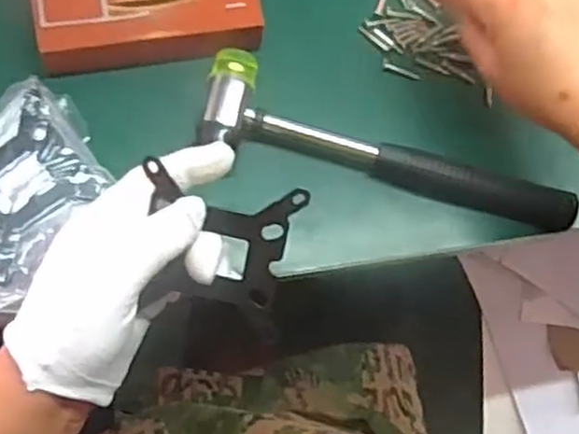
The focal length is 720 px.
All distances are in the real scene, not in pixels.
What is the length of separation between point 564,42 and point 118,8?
0.26m

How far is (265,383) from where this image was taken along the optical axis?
53.8cm

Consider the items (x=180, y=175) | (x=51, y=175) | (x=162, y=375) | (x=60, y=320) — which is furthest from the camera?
(x=162, y=375)

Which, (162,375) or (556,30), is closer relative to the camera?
(556,30)

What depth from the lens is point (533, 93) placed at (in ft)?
1.28

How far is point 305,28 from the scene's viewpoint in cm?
48.4

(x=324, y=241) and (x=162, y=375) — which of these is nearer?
(x=324, y=241)

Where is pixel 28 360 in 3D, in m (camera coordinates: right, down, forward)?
(-0.123, 0.068, 0.337)

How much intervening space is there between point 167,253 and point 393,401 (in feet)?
1.01

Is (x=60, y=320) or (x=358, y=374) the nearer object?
(x=60, y=320)

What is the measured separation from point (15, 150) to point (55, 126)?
0.03 metres

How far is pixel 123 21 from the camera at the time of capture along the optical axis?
440 millimetres

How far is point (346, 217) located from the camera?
1.512 ft

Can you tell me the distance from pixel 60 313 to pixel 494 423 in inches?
29.72

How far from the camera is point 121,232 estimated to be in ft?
1.18

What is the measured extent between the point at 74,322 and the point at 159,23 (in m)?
0.20

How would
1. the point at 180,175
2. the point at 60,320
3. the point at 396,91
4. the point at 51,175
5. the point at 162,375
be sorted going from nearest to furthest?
the point at 60,320 < the point at 180,175 < the point at 51,175 < the point at 396,91 < the point at 162,375

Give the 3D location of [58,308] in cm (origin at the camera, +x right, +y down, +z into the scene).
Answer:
(-11.0, 4.4, 34.0)

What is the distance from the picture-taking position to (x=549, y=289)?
90.7 cm

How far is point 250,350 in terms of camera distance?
67.9 centimetres

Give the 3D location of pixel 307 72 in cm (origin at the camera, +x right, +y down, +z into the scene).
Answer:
(1.2, -9.5, 47.3)

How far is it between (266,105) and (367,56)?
8.0 centimetres

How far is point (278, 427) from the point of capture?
36.4 cm
